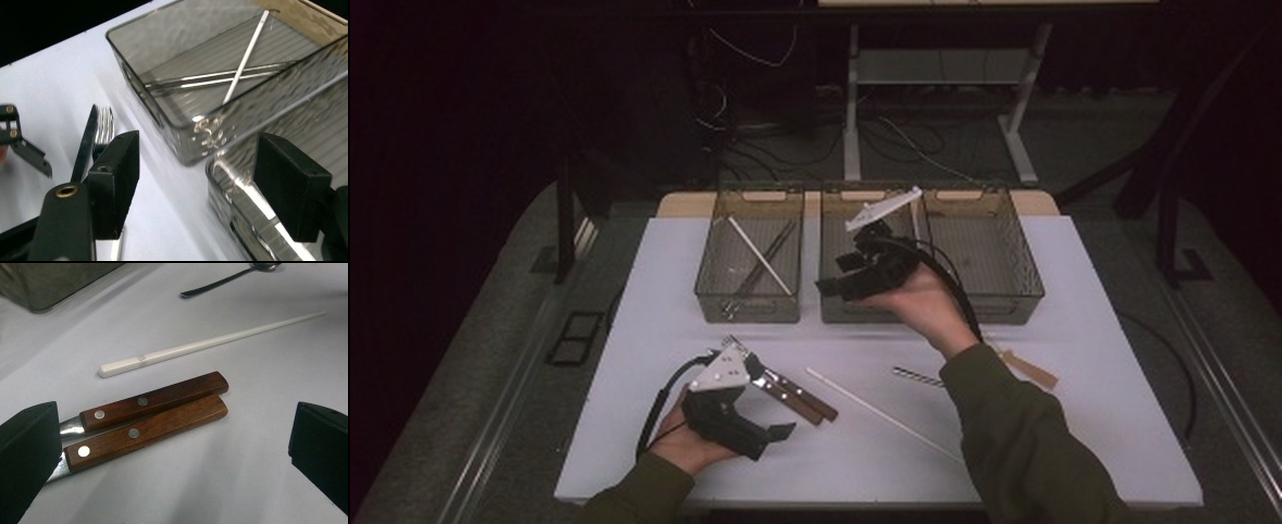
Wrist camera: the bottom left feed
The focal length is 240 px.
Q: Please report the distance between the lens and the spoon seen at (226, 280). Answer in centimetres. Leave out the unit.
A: 27.9
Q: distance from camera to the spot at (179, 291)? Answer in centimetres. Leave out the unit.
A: 24.9
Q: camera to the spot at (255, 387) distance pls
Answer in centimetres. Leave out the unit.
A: 18.4
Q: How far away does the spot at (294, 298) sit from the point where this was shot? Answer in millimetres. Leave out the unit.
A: 283
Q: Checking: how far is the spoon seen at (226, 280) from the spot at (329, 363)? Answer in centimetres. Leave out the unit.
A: 14.3
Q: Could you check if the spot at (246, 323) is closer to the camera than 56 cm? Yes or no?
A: yes
